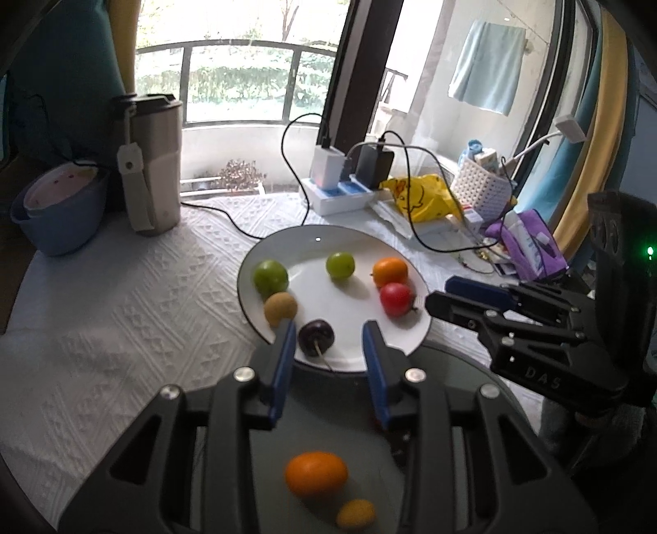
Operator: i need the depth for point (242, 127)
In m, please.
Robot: Maybe 1.437 meters.
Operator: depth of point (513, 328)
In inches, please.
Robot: Somewhere near 4.1 inches.
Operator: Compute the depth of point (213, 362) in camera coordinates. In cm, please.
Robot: It's roughly 17.1 centimeters from the lens.
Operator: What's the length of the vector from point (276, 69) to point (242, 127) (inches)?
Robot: It comes to 19.6 inches.
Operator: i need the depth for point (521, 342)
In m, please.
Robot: Point (521, 342) sits about 0.092 meters away.
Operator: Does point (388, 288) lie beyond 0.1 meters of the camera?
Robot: Yes
